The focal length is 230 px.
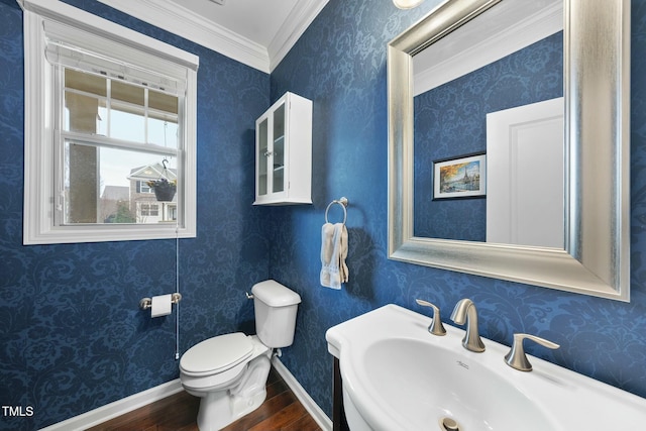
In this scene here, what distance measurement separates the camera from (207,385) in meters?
1.22

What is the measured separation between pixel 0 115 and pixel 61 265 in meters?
0.78

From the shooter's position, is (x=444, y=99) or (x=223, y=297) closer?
(x=444, y=99)

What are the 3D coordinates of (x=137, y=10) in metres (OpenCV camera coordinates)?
(-1.11, -1.23, 1.41)

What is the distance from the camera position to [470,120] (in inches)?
30.7

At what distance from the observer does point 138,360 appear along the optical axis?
1464mm

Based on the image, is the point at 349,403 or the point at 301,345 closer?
the point at 349,403

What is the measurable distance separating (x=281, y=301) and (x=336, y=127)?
108 cm

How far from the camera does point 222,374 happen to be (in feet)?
4.17

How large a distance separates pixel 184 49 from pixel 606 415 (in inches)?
93.7

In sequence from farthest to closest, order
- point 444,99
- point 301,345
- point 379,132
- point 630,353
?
point 301,345 → point 379,132 → point 444,99 → point 630,353

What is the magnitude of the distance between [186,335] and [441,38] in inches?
83.7

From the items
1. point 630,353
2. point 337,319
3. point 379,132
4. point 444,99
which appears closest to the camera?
point 630,353

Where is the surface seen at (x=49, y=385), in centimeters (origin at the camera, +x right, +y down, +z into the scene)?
(-144, 90, 124)

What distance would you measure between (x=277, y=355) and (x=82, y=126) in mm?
1948

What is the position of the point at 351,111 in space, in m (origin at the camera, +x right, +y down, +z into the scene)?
(0.14, -0.51, 1.16)

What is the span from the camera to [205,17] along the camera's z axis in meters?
1.58

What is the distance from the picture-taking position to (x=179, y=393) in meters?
1.58

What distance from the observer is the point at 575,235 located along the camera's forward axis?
551 millimetres

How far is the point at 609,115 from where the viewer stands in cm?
51

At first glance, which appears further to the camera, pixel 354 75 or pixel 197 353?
pixel 197 353

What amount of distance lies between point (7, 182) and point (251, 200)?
1211 millimetres

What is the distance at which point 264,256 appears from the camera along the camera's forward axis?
1.94 meters
